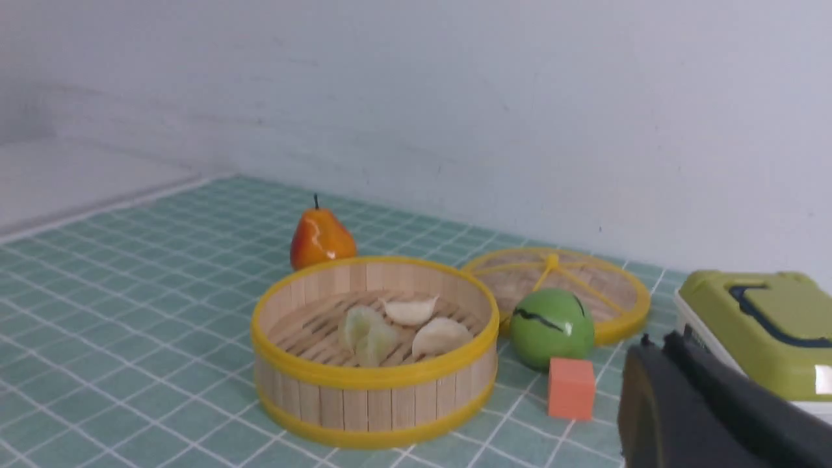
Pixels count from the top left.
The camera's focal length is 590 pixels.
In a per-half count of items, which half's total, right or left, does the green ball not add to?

left

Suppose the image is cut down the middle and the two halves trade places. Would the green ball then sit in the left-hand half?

yes

